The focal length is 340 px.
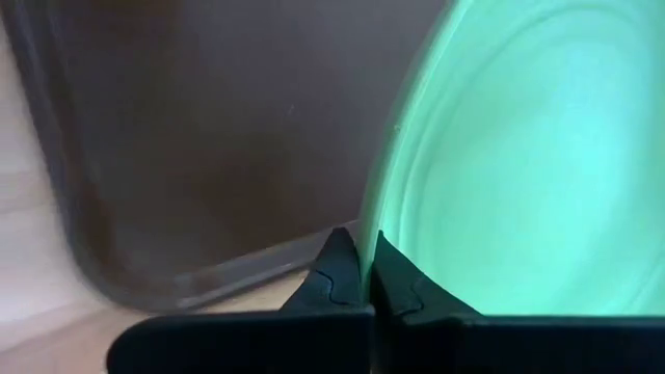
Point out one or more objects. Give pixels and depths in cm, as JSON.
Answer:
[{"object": "plate", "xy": [520, 156], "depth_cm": 15.6}, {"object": "tray", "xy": [208, 135], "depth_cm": 25.6}]

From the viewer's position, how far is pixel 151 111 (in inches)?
9.23

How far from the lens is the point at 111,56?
22.0cm

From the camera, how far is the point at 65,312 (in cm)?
21.7

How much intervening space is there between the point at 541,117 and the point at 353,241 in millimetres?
119

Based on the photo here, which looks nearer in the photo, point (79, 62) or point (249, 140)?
point (79, 62)

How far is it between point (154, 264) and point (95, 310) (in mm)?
45

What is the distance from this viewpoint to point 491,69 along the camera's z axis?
0.435ft

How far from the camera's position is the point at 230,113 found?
264 mm

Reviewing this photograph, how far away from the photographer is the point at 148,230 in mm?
238

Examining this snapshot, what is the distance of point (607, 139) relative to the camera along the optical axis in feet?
0.582

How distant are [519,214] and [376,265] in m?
0.116

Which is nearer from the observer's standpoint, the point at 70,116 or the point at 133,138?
the point at 70,116

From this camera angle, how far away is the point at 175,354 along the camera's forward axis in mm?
35

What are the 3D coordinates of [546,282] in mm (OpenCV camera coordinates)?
(118, 51, 186)

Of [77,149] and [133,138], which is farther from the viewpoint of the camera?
[133,138]

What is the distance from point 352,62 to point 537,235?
8.94 inches

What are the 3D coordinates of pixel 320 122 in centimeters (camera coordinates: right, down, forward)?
(-1.3, -6.2, 30.9)
